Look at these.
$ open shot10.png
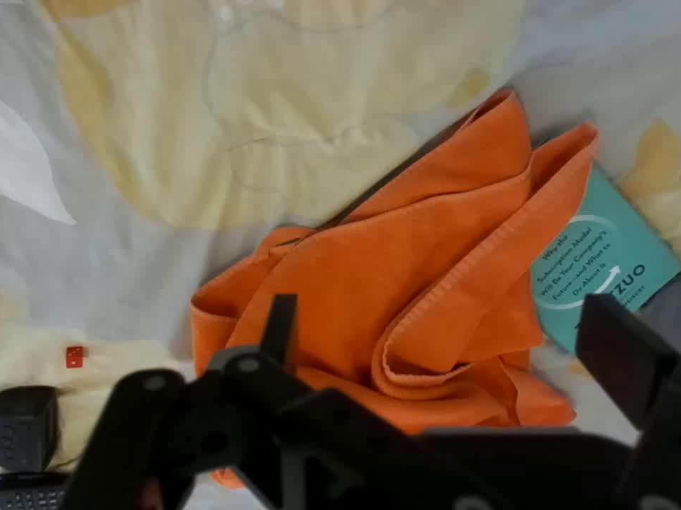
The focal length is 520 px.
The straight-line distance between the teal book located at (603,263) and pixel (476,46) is 11.0 inches.
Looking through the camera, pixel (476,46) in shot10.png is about 18.4 inches away.
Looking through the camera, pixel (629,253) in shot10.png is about 22.6 inches away.
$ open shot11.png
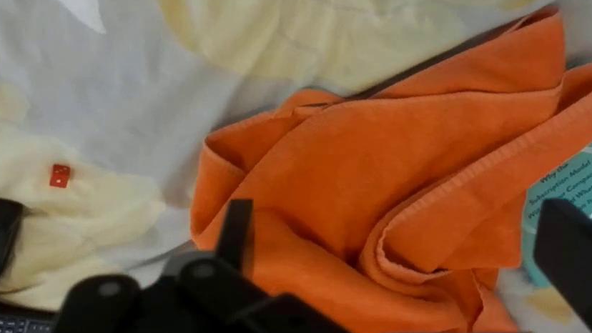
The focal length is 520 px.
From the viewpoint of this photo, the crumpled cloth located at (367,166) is 20.0 inches away.
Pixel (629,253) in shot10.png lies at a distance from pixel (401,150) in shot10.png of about 11.4 inches.
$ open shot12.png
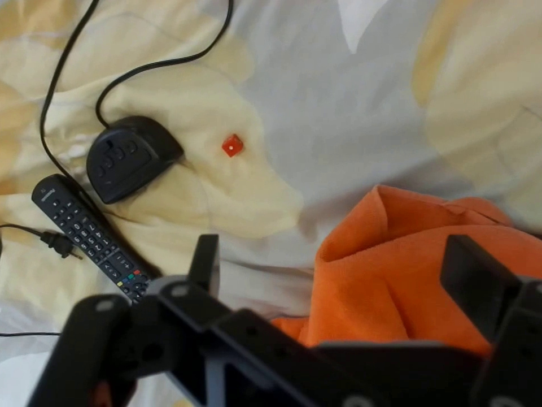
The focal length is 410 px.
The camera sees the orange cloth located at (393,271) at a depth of 15.3 inches.
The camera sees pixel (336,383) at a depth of 2.9 inches.
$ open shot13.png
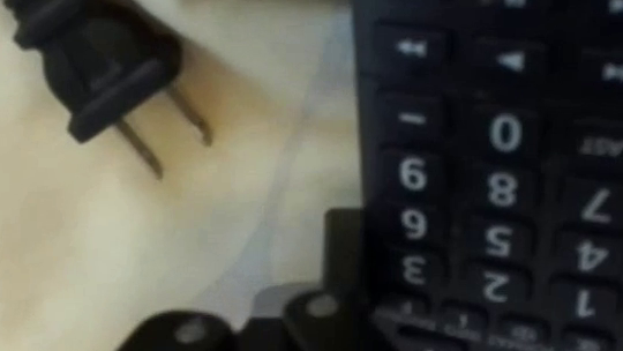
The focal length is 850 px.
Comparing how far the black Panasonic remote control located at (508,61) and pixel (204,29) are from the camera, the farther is pixel (204,29).
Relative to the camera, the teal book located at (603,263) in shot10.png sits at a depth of 22.6 inches.
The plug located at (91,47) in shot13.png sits 6.0 inches from the camera.
